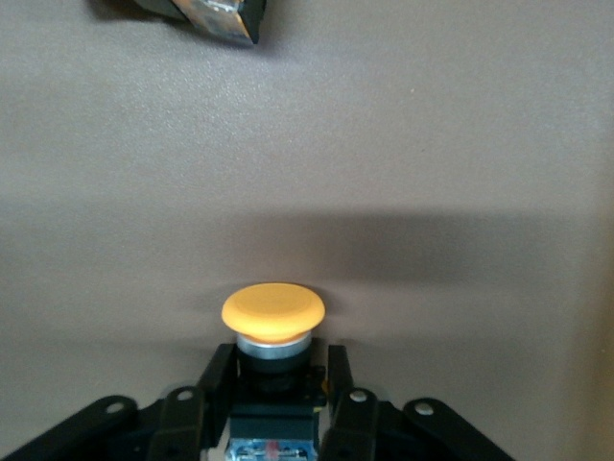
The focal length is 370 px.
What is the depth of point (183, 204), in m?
0.156
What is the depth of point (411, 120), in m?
0.147
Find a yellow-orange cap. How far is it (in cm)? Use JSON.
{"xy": [270, 312], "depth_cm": 13.4}
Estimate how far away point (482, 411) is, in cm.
16.7
